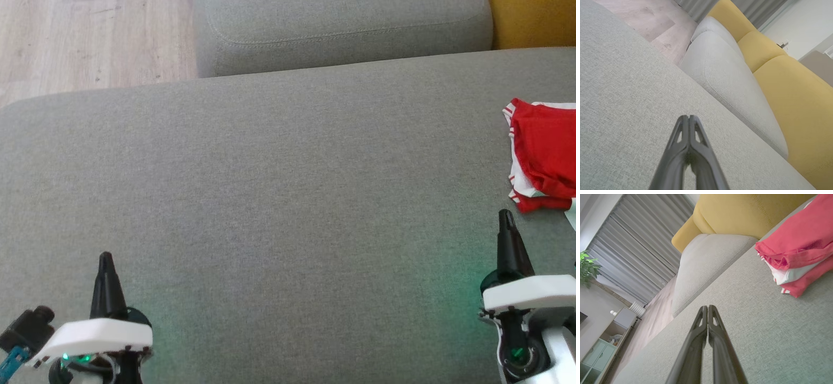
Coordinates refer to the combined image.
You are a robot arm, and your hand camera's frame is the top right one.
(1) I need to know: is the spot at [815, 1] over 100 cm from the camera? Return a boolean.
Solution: true
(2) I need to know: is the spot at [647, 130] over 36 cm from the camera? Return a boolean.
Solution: false
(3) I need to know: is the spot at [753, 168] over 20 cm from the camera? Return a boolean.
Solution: true
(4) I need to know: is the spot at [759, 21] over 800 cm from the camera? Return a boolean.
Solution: false
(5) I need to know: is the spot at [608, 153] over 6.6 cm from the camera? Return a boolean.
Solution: true
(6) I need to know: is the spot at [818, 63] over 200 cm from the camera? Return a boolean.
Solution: false
